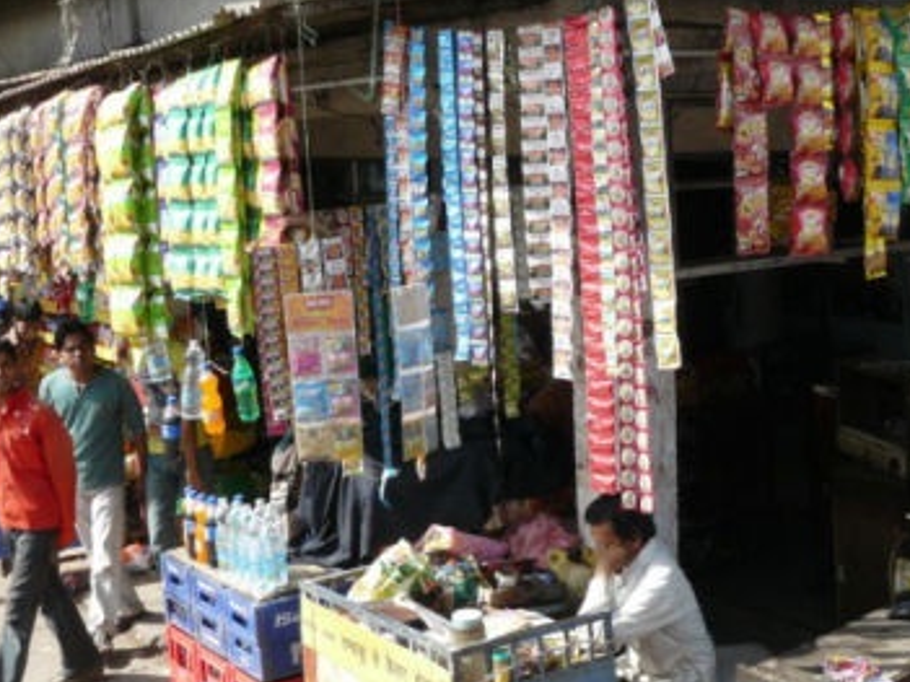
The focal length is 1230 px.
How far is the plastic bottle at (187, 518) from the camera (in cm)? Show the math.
Edge pixels: (191, 489), (188, 555)
Actual size ~ 31.2 cm
Size in the image = sqrt((191 - 188)**2 + (555 - 489)**2) = 66 px
Depth = focal length * actual size / size in the image = 1230 * 31.2 / 66 = 581.5 cm
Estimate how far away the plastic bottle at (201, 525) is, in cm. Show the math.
Edge pixels: (203, 493), (203, 565)
Actual size ~ 33.1 cm
Size in the image = 565 - 493 = 72 px
Depth = focal length * actual size / size in the image = 1230 * 33.1 / 72 = 565.5 cm
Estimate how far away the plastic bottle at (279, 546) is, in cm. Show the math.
Edge pixels: (279, 503), (281, 587)
Actual size ~ 36.4 cm
Size in the image = sqrt((281 - 279)**2 + (587 - 503)**2) = 84 px
Depth = focal length * actual size / size in the image = 1230 * 36.4 / 84 = 533.0 cm
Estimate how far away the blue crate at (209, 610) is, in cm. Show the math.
Edge pixels: (208, 570), (210, 648)
Actual size ~ 34.7 cm
Size in the image = sqrt((210 - 208)**2 + (648 - 570)**2) = 78 px
Depth = focal length * actual size / size in the image = 1230 * 34.7 / 78 = 547.2 cm
